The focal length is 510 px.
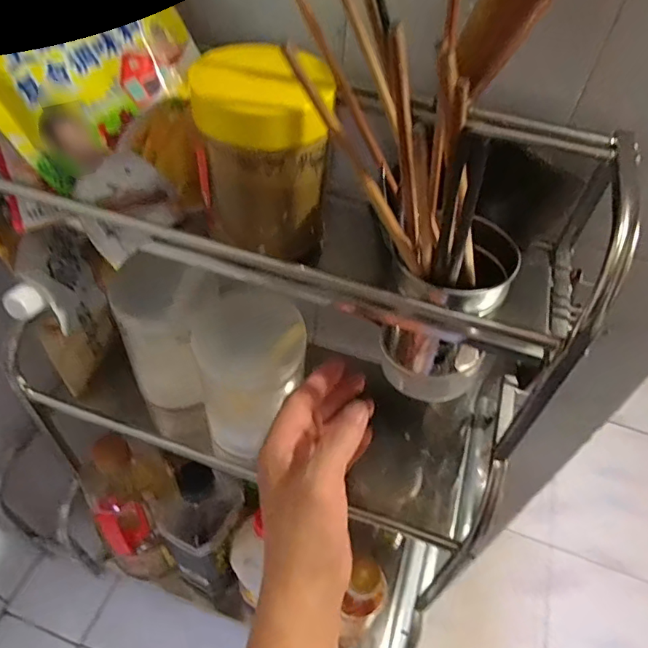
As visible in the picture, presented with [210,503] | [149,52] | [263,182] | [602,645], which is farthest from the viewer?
[602,645]

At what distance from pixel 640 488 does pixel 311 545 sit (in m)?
1.675

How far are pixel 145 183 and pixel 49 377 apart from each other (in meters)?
0.214

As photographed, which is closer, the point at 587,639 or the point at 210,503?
the point at 210,503

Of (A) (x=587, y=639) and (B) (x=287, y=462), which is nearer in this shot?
(B) (x=287, y=462)

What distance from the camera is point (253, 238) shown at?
320mm

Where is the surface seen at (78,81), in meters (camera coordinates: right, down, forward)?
(-0.145, -0.143, 0.301)

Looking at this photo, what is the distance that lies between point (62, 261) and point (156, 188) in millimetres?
115

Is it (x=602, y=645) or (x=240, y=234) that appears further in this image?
(x=602, y=645)

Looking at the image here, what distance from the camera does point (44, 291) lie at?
366 mm

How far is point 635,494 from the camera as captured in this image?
1596 mm

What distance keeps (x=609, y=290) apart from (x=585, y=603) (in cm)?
144.0

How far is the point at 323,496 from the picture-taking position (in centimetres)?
29.7

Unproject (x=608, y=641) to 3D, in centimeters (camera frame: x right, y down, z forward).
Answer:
(72.9, 81.3, 130.8)

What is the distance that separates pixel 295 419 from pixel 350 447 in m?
0.049

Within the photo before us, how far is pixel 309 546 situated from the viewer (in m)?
0.289

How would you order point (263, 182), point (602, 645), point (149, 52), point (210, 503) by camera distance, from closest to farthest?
point (263, 182)
point (149, 52)
point (210, 503)
point (602, 645)

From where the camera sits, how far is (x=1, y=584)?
2.118ft

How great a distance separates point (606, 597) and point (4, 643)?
1413mm

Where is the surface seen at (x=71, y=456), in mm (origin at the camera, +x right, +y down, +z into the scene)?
(-261, 137, 528)

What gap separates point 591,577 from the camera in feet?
4.606

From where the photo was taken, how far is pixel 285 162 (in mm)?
273

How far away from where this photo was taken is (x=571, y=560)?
1.413 metres
